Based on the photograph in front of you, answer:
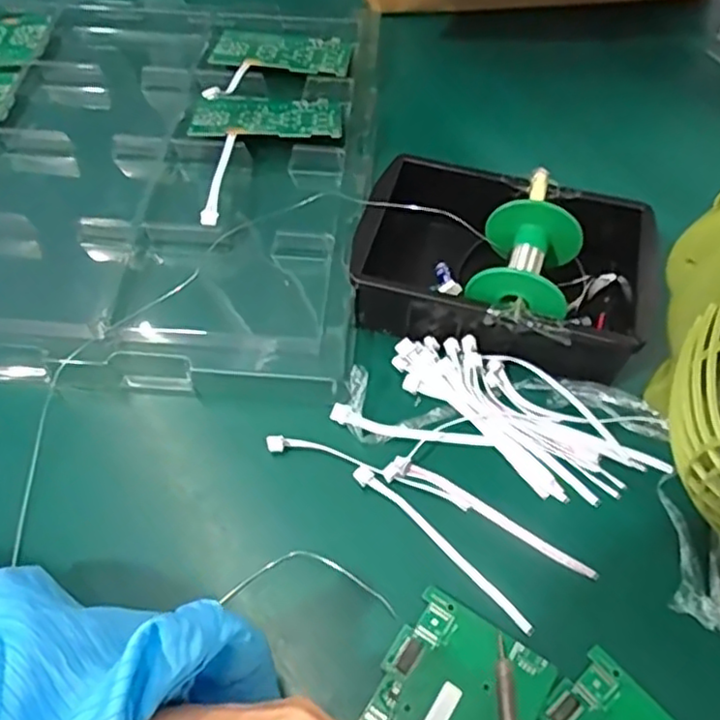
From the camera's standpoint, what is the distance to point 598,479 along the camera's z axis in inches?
16.98

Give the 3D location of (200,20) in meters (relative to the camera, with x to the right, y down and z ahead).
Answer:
(-0.169, -0.361, 0.710)

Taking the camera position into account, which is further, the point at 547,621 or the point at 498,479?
the point at 498,479

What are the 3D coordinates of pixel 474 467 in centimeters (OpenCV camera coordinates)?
(7.5, 7.1, 43.7)

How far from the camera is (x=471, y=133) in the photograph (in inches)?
25.67

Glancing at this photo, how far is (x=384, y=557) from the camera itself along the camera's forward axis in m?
0.40

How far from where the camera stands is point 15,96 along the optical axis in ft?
2.07

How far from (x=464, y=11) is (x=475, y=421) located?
1.626 feet

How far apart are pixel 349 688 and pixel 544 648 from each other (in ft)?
0.36

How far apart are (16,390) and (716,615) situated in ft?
1.52

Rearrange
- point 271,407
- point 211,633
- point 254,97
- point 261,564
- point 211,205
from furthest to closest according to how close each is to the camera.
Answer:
point 254,97 > point 211,205 > point 271,407 > point 261,564 > point 211,633

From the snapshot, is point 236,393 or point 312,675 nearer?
point 312,675

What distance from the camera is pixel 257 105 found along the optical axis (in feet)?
2.06

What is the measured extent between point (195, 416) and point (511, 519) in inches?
8.56

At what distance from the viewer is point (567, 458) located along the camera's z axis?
1.433ft

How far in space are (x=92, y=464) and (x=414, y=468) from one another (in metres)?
0.21

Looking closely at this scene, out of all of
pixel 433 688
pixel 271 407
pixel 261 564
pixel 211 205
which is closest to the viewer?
pixel 433 688

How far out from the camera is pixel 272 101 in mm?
627

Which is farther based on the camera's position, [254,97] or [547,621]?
[254,97]

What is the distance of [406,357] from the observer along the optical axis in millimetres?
466

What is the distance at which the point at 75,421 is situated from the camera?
452 mm

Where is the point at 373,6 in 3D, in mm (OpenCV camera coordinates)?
(14, -379, 715)

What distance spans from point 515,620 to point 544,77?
550 mm
